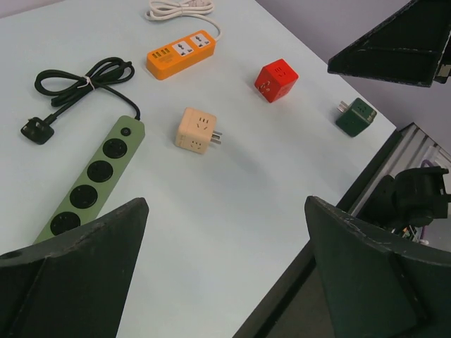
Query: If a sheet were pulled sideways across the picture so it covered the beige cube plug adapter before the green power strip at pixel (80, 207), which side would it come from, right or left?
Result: right
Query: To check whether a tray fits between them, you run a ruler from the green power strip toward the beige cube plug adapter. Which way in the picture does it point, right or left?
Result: right
